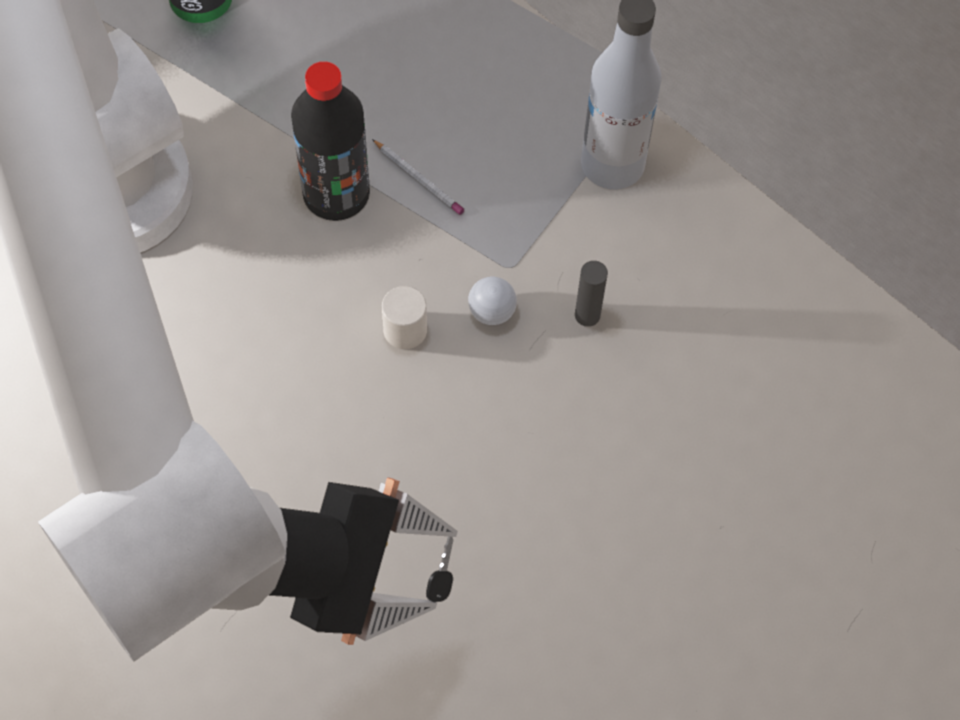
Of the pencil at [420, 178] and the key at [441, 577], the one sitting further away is the pencil.
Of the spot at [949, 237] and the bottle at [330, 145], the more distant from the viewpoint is the spot at [949, 237].
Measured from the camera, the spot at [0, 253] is 155 centimeters away.
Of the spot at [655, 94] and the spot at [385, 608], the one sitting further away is the spot at [655, 94].
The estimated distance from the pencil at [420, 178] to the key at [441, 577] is 43 centimeters.
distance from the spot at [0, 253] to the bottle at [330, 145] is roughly 33 centimeters
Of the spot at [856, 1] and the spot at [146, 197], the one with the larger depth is the spot at [856, 1].
